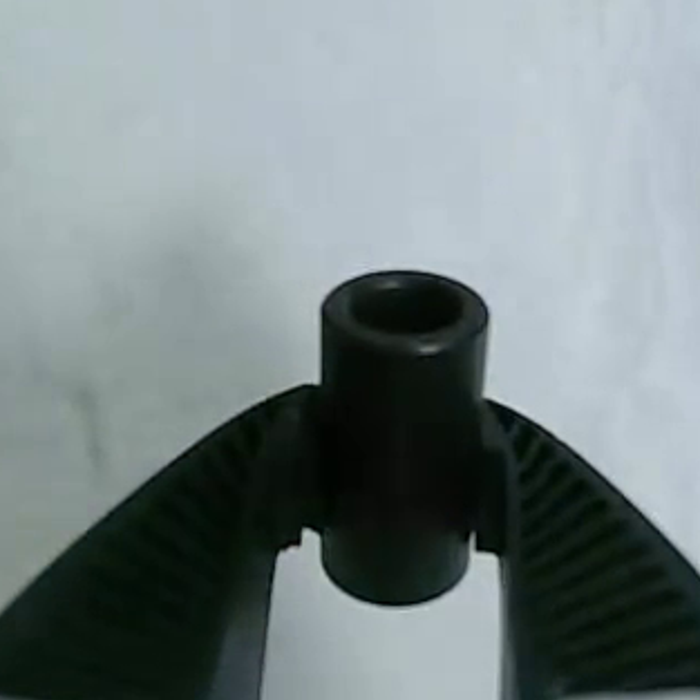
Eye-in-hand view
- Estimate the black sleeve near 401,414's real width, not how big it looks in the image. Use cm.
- Something like 2.3cm.
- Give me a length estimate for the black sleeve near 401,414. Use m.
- I make the black sleeve near 401,414 about 0.044m.
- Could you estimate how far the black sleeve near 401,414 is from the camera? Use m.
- Its depth is about 0.118m.
